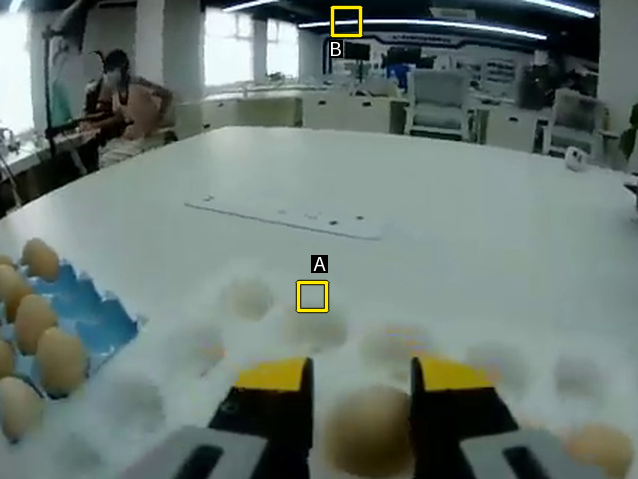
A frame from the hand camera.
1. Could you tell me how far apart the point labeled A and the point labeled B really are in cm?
663.1 cm
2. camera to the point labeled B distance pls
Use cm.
519.1 cm
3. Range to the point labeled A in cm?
20.5 cm
